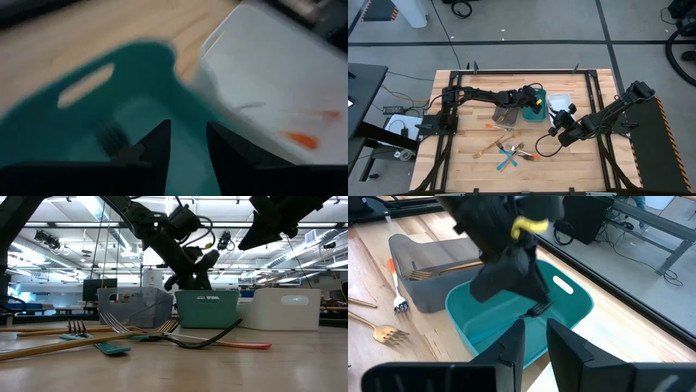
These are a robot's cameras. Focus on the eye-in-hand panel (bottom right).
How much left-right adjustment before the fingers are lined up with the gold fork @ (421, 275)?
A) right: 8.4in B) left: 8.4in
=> B
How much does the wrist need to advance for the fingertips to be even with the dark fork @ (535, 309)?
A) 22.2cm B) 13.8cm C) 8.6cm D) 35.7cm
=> A
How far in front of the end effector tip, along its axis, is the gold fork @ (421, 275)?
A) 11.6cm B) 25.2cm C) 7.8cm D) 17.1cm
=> B
